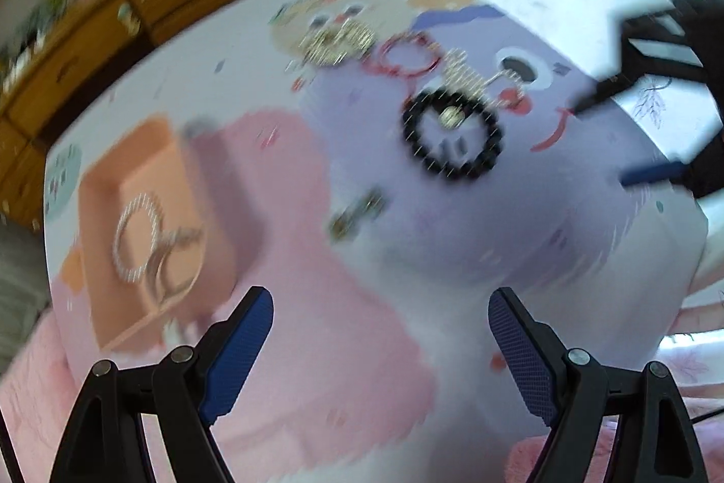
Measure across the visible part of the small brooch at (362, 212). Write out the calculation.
Physical size ≈ 5.0 cm
Opposite edges: (331, 236), (384, 196)
Apparent size = √((384 − 331)² + (236 − 196)²) = 66 px
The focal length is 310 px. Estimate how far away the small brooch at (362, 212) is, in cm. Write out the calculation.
Distance = focal length × physical size ÷ apparent size = 310 × 5.0 ÷ 66 = 23.5 cm
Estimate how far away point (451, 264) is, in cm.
21.7
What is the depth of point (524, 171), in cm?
24.3
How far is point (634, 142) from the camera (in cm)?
25.6
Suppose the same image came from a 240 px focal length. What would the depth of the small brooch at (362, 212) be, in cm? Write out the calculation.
Distance = focal length × physical size ÷ apparent size = 240 × 5.0 ÷ 66 = 18.2 cm
